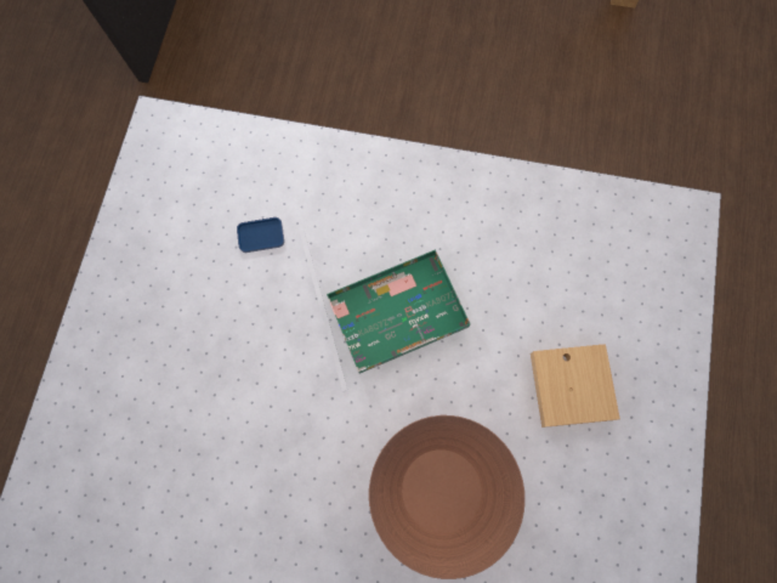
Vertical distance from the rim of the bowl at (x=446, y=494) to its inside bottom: 0.115 m
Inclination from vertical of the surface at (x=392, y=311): 90°
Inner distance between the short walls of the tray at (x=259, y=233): 0.076 m
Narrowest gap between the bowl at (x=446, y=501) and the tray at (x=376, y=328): 0.133 m
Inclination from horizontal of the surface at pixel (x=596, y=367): 0°
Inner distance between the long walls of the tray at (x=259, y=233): 0.050 m
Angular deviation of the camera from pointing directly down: 15°
